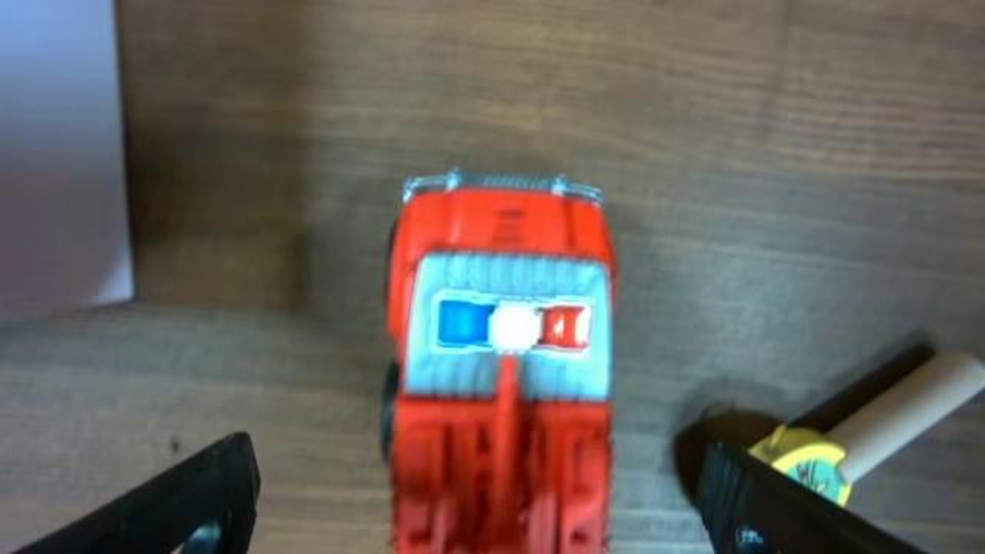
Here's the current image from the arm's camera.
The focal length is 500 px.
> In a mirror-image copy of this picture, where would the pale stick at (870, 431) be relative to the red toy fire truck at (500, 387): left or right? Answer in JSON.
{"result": "left"}
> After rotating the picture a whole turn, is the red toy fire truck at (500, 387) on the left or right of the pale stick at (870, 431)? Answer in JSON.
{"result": "left"}
